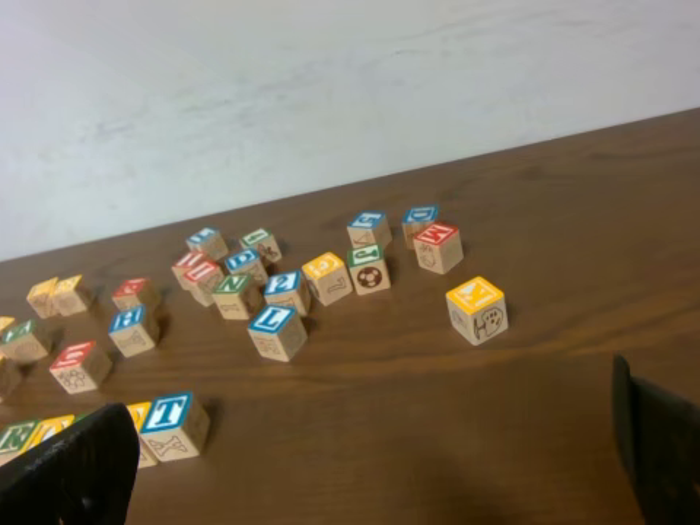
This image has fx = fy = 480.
Prompt: If I wanted my jaws lined up with the block at column 476, row 304, how far would I slide sideways?
Response: 0.076 meters right.

Prompt: By how much should the gripper move forward to bring its tips level with the block at column 476, row 304?
Response: Roughly 0.204 meters.

